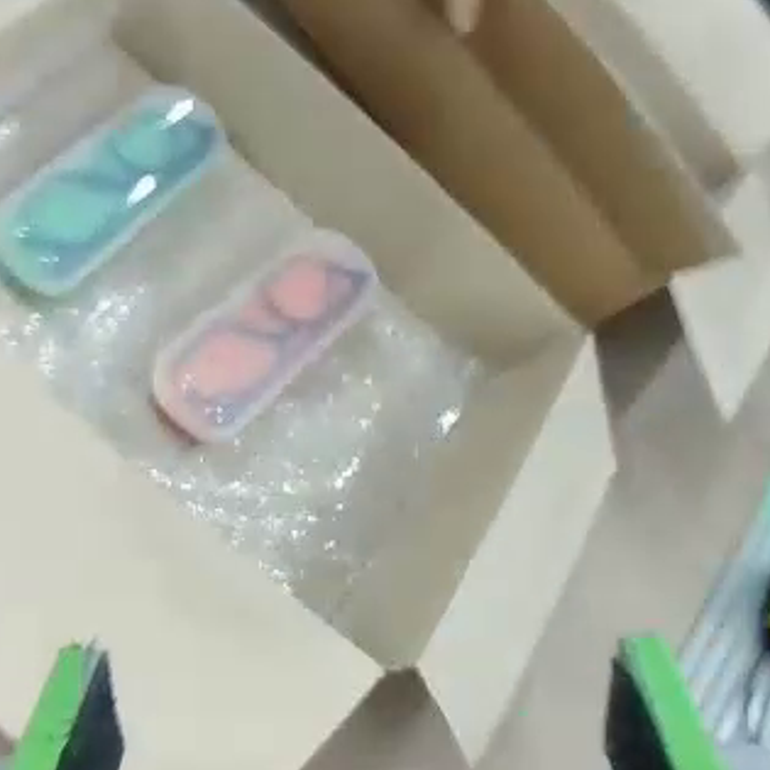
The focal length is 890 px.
Q: What's the depth to the pale pink case at (267,333) in millimeters?
A: 533
Q: For a two-finger grasp, how wide is the pale pink case at (267,333) in millimeters?
A: 64
Q: From the pale pink case at (267,333), how far is the mint-green case at (106,191) in millimeters?
A: 129
